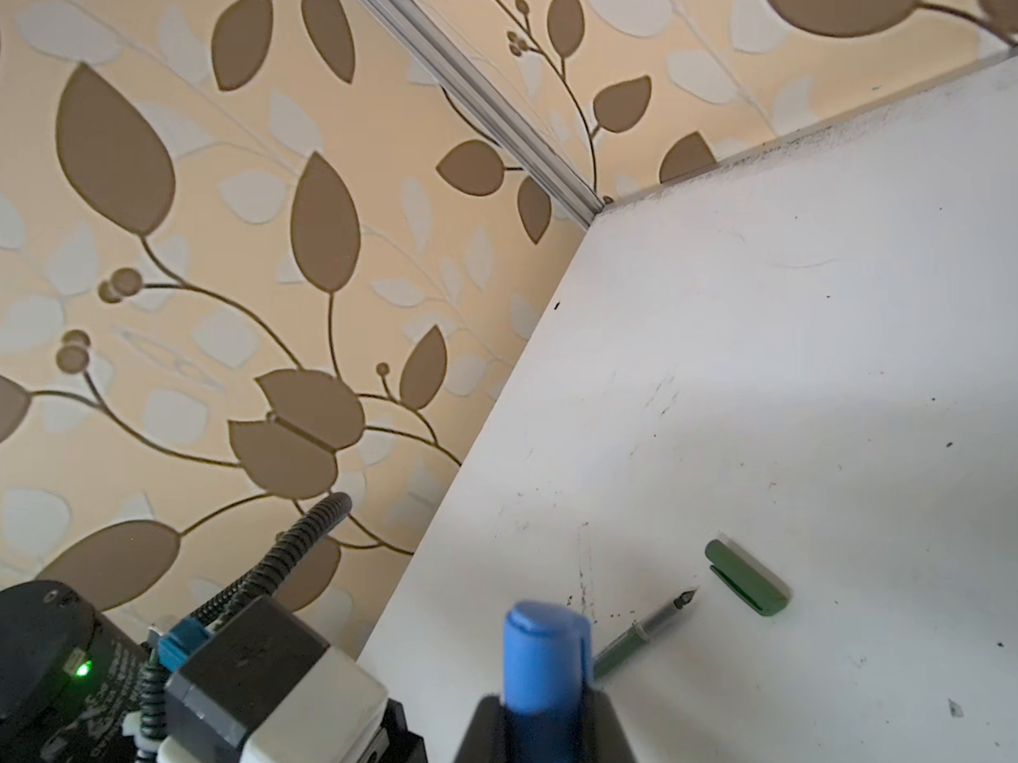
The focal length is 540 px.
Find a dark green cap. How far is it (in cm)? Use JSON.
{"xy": [748, 574], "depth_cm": 31.2}
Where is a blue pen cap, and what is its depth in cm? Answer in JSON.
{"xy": [545, 663], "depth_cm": 8.4}
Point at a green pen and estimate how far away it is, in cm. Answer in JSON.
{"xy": [647, 631], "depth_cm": 34.9}
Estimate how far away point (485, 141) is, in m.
0.76
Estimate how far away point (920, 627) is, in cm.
24.5
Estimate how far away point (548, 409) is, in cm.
60.3
